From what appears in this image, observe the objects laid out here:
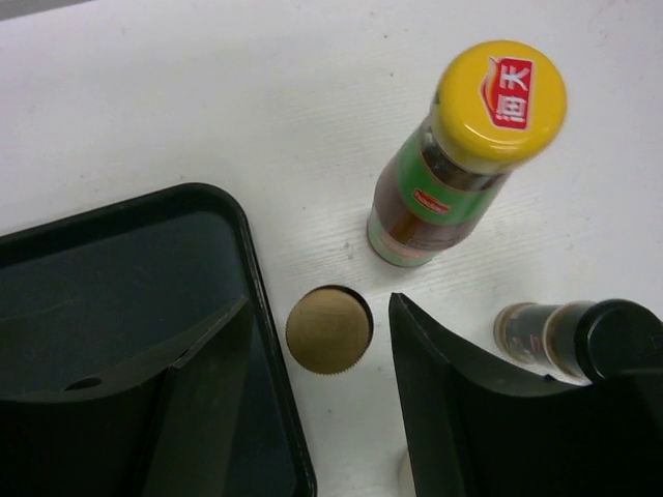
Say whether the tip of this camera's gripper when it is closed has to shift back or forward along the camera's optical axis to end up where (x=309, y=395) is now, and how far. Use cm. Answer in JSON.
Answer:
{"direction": "forward", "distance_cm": 12.7}

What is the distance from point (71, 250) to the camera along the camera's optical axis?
291mm

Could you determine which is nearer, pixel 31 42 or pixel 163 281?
pixel 163 281

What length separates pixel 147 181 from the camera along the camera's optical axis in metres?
0.299

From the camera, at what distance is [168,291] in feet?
0.942

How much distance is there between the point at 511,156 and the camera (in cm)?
10.5

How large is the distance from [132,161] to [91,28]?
11.8 centimetres

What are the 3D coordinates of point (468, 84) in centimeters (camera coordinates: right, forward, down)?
(3.5, 10.4, -4.3)

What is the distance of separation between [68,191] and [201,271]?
0.393ft

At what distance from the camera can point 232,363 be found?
0.389ft

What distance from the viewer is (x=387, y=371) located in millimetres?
278

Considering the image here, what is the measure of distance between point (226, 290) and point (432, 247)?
15.6 centimetres

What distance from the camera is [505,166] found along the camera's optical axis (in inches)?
4.30

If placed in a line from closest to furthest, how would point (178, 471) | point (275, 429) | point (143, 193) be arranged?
point (178, 471) → point (275, 429) → point (143, 193)

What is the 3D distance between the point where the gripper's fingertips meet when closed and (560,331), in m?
0.124

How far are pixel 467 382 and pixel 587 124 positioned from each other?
307mm

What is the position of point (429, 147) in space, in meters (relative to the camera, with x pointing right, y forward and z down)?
(0.030, 0.127, -0.033)

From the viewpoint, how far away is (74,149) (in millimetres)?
304

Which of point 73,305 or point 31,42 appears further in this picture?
point 31,42

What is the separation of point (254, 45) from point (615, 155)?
11.17 inches

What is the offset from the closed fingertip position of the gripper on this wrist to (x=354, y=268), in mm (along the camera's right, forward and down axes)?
(20, 139, -8)

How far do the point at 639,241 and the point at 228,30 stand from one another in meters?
0.344

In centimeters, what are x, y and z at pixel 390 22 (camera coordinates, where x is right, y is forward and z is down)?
(4.4, 31.4, -17.9)

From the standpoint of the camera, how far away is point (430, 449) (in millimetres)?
87

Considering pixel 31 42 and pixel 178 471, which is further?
pixel 31 42

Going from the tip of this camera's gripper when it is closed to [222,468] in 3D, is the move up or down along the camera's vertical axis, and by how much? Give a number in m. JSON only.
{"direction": "down", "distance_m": 0.038}

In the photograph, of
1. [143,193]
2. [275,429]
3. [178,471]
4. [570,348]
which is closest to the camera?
[178,471]
